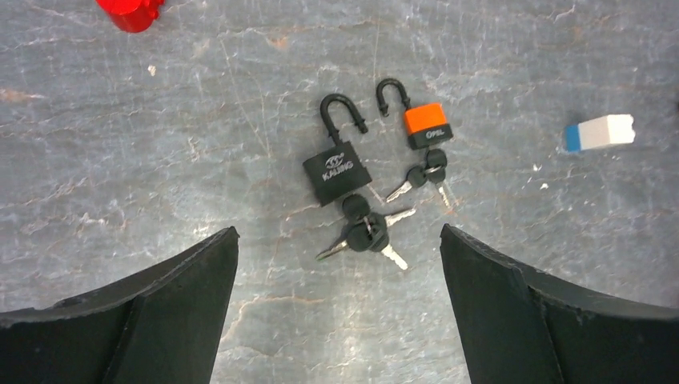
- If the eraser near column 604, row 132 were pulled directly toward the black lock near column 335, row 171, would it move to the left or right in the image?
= left
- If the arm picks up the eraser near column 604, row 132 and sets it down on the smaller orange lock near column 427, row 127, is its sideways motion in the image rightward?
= no
